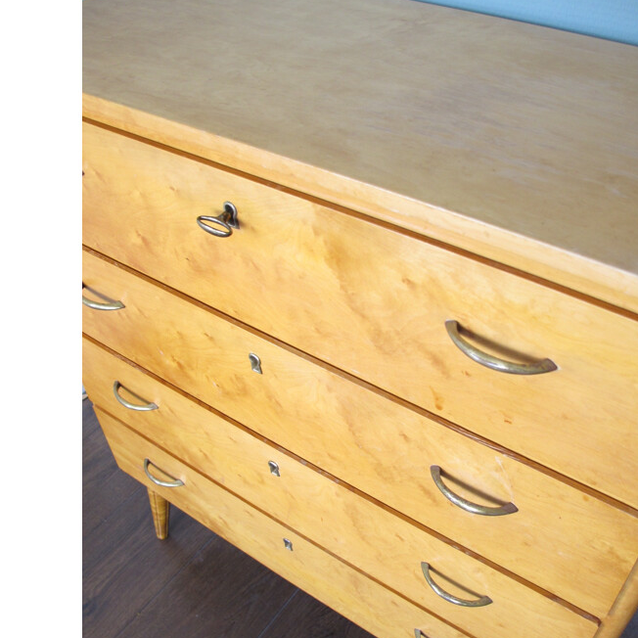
Query: What does the curved brass handle at x=493, y=358 measure lengthwise, in centimetres?
Result: Looks like 10.8cm.
